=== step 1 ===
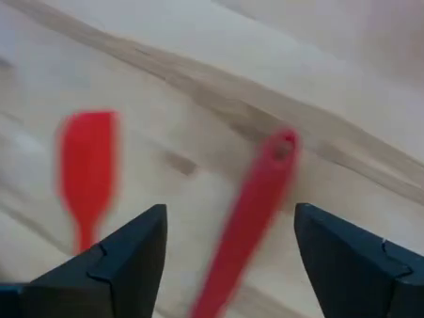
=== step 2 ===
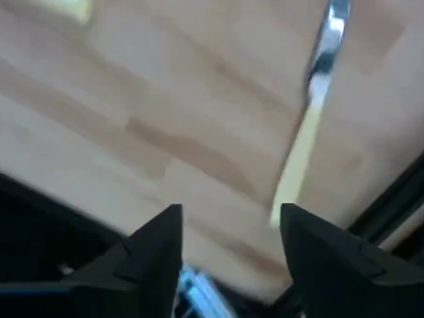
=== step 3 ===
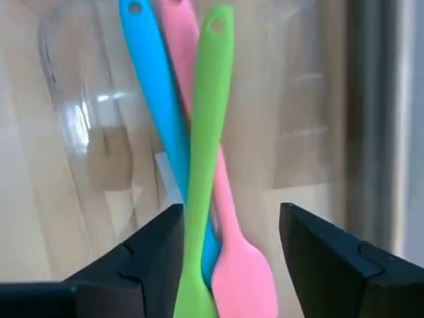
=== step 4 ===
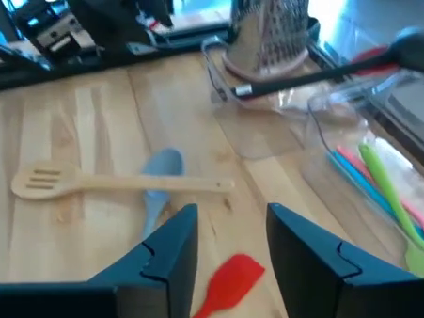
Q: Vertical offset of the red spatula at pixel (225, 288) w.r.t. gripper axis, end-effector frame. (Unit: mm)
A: Down: 171 millimeters
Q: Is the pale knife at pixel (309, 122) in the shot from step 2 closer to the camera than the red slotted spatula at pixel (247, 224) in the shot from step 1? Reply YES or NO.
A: NO
